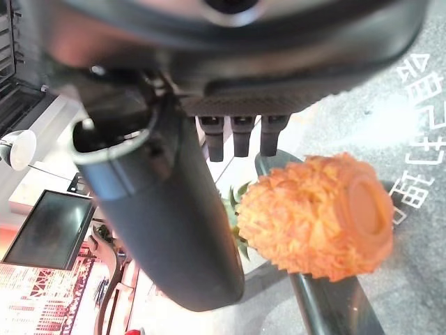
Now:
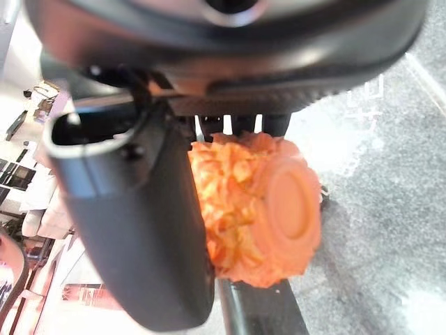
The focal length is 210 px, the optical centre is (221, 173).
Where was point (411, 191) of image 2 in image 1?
out of view
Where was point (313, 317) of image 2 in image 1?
[395, 320]
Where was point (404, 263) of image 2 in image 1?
out of view
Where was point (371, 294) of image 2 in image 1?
out of view
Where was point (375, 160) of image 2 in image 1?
out of view
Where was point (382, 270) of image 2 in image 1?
out of view
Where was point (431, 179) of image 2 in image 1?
out of view
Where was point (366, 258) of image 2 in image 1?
out of view
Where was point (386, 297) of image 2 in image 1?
out of view
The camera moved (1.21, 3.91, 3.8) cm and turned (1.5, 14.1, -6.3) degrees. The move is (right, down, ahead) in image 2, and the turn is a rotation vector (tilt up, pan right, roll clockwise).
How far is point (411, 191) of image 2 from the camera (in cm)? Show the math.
Same point in image 1: out of view, so can't triangulate
Estimated depth ≈ 40.8 cm
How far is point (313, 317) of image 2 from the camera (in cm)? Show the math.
Same point in image 1: (395, 320)
Lens distortion: small
With the camera's turn undone = (395, 320) rotated by (-1.5, -14.1, 6.3) degrees = (309, 320)
Shift in x = 309 − 313 = -4 px, too small to triangulate
Estimated depth ≈ 43.5 cm
